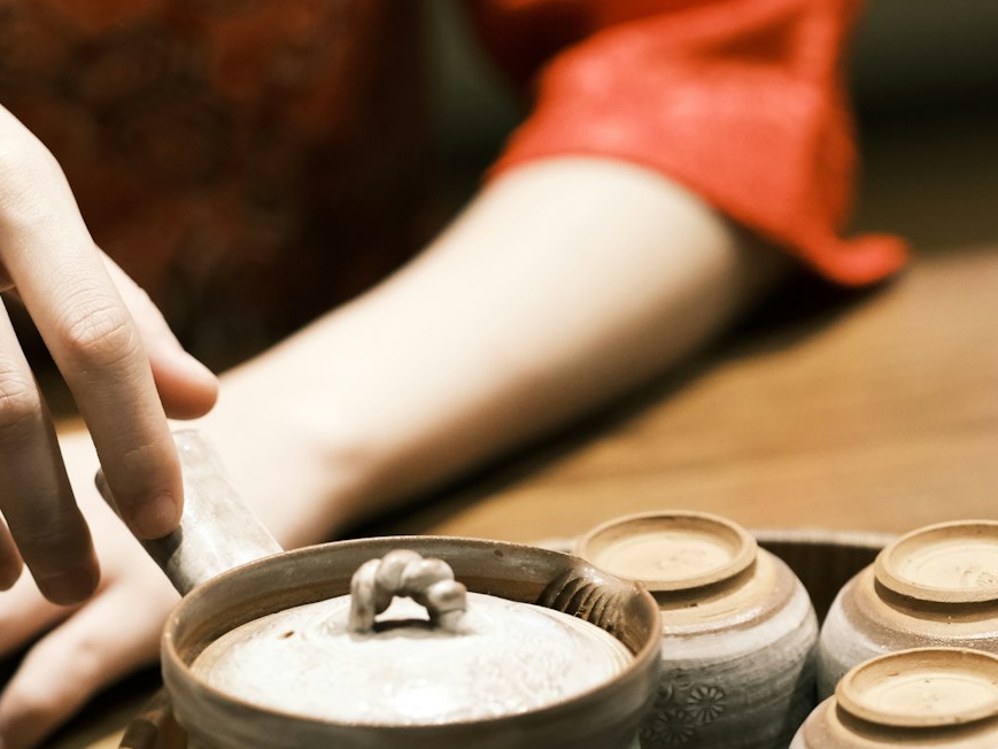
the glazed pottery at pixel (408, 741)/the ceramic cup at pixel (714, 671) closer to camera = glazed pottery
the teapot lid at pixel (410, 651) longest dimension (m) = 0.084
